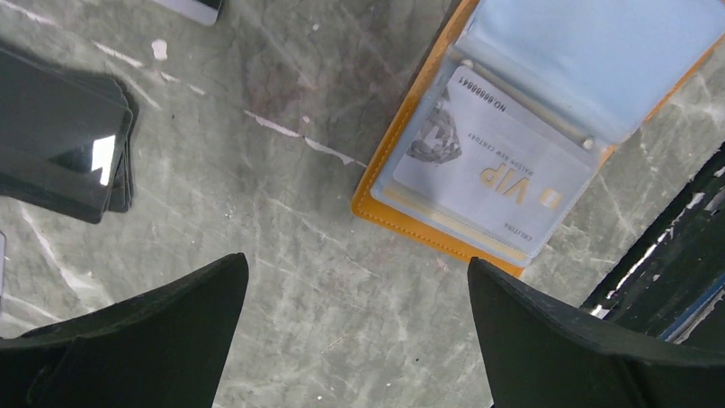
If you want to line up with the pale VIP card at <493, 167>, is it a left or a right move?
right
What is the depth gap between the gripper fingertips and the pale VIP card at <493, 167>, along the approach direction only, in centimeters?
4.8
